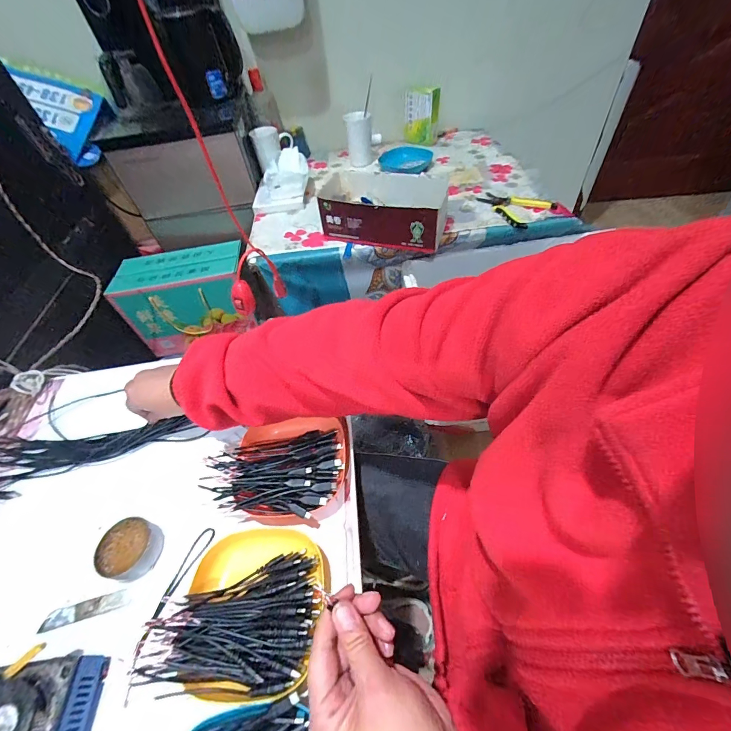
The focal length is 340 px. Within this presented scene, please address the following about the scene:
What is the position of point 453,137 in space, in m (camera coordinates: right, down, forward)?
(0.277, -0.721, 1.079)

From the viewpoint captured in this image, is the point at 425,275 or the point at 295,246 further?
the point at 425,275

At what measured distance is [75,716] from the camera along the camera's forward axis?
0.302 m

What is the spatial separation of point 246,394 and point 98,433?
30.0cm

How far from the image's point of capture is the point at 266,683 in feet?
0.979

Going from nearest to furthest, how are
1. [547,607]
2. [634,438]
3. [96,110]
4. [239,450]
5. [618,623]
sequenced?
[634,438] < [618,623] < [547,607] < [239,450] < [96,110]

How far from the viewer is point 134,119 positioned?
2.583 feet

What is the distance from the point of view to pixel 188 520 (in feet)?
1.396

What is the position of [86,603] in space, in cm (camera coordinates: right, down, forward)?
(-31.0, 26.5, 38.0)

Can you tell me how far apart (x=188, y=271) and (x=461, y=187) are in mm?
722

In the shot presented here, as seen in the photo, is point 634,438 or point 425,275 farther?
point 425,275

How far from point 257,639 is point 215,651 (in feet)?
0.128

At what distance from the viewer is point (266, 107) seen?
0.950m

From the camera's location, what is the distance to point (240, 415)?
1.329ft

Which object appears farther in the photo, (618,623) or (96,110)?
(96,110)

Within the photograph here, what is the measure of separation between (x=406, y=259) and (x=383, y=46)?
51.1 centimetres

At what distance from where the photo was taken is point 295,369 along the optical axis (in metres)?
0.362

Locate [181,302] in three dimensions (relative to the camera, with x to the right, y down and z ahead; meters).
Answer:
(-0.473, -0.162, 0.880)

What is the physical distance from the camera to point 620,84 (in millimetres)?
1266

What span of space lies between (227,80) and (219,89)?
0.030 m

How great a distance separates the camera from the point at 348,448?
452 millimetres

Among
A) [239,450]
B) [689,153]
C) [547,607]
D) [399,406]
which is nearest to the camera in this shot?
[547,607]

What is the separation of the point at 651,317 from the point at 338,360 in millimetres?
240
